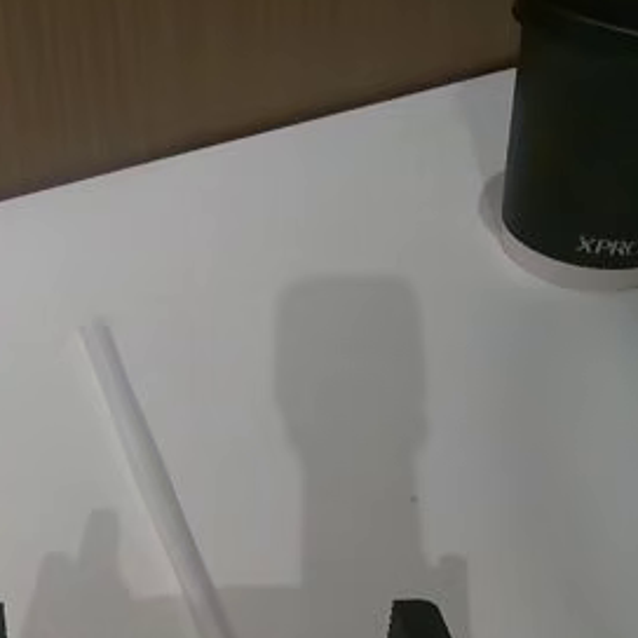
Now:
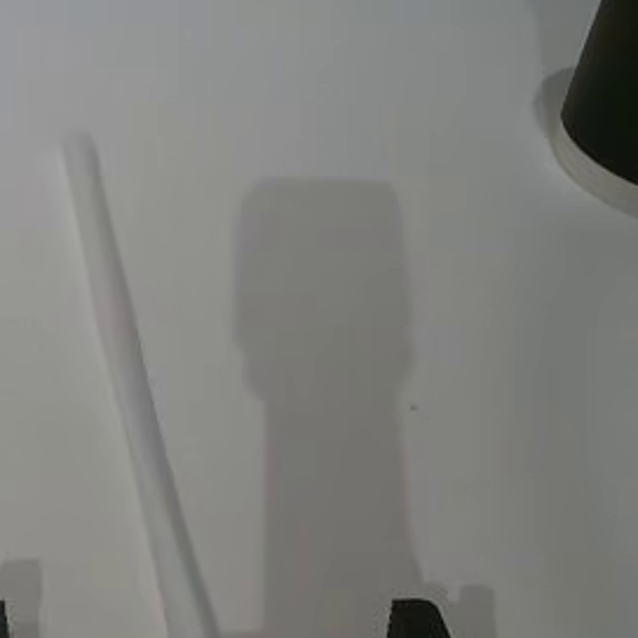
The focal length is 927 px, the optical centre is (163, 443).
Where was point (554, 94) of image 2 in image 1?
[494, 198]
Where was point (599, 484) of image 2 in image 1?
[588, 535]
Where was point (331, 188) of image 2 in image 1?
[314, 319]
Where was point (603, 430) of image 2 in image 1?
[584, 487]
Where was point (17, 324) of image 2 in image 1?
[68, 488]
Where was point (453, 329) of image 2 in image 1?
[439, 423]
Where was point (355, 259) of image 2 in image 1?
[344, 377]
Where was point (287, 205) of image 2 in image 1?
[278, 341]
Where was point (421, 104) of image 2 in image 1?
[379, 229]
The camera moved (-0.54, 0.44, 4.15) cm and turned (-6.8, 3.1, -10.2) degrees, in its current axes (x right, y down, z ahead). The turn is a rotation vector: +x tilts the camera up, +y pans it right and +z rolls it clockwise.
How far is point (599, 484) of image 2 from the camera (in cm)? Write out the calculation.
Match in image 1: (588, 535)
Lens distortion: small
Corrected for the turn = (588, 535) rotated by (6.8, -3.1, 10.2) degrees = (513, 491)
Parallax in x = 513 - 599 = -86 px
Pixels from centre = 513 - 163 = 350 px
Depth = (focal length * move right - pixels from centre * move ahead) / parallax = (927 * (-0.54) - 350 * 4.15) / (-86) = (-500.58 - 1452.5) / (-86) = -1953.08 / (-86) = 22.7 cm
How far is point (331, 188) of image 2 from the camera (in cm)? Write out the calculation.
Match in image 1: (314, 319)
Lens distortion: small
Corrected for the turn = (314, 319) rotated by (6.8, -3.1, 10.2) degrees = (295, 232)
Parallax in y = 232 - 188 = 44 px
Pixels from centre = 232 - 443 = -211 px
Depth = (focal length * move down - pixels from centre * move ahead) / parallax = (927 * 0.44 - (-211) * 4.15) / 44 = (407.88 - (-875.65)) / 44 = 1283.53 / 44 = 29.2 cm
